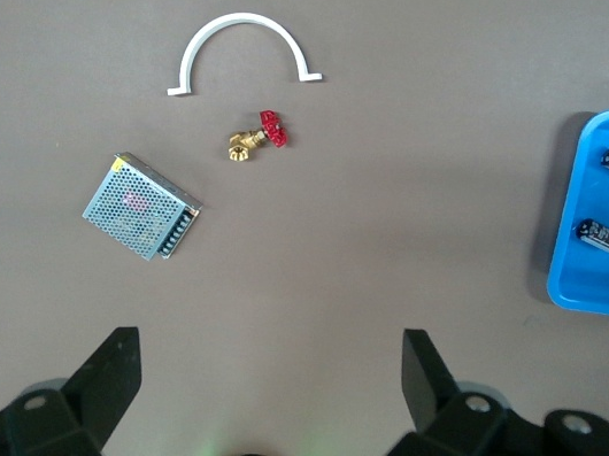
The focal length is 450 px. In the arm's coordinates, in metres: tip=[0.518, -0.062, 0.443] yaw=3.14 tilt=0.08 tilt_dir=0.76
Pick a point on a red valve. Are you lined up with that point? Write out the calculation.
Red valve: pixel (276, 133)
Spot straight below the gripper: (309, 184)
Error right in the picture ≈ -0.039 m
Error up in the picture ≈ 0.071 m
Picture right, in the arm's axes = (cos(yaw), sin(yaw)) = (cos(3.14), sin(3.14)) = (-1.000, 0.002)
Picture up, in the arm's axes = (-sin(yaw), cos(yaw)) = (-0.002, -1.000)
Move = error right * picture right + error up * picture up = -0.039 * (-1.000, 0.002) + 0.071 * (-0.002, -1.000) = (0.039, -0.071) m
Target = tip + move = (0.518, -0.062) + (0.039, -0.071) = (0.557, -0.133) m
Distance to move = sqrt(0.039^2 + (-0.071)^2) = 0.081 m
Lined up (within 0.02 m)? 0.081 >= 0.02, so no
